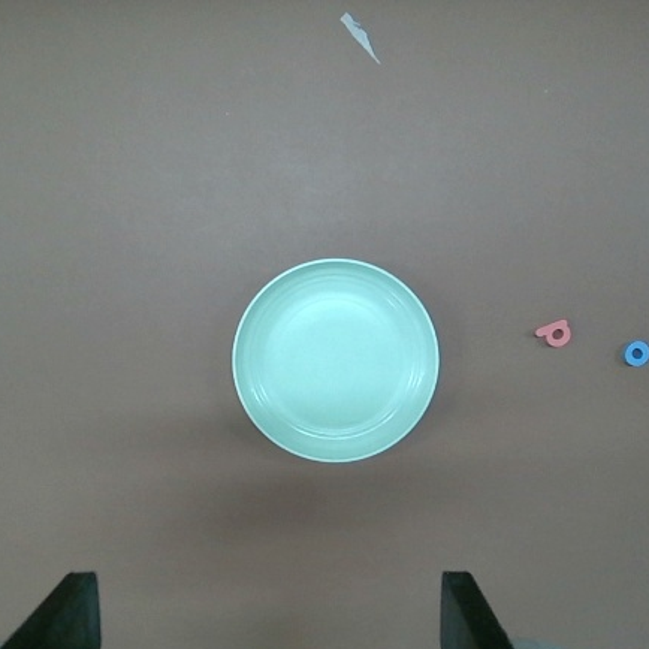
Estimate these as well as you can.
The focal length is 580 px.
Query: If I'm looking through this camera, how far away is the green plate in centimetres?
Result: 57 centimetres
Query: How wide is the green plate from the gripper's point of view in centimetres?
Result: 20 centimetres
